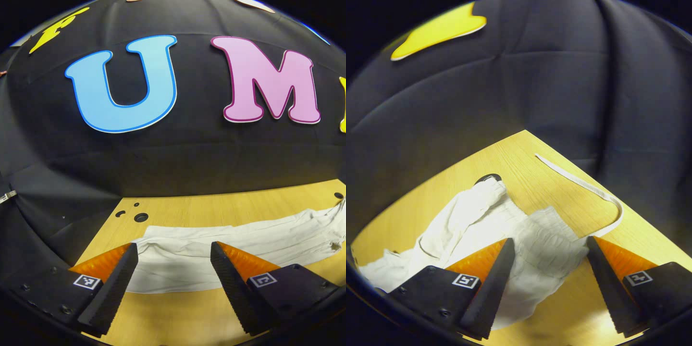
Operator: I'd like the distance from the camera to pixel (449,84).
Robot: Around 8.1 inches.
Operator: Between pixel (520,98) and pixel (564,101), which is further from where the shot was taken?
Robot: Pixel (564,101) is more distant.
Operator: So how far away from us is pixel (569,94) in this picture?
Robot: Pixel (569,94) sits about 12.9 inches away.
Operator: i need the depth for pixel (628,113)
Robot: Close to 11.0 inches.
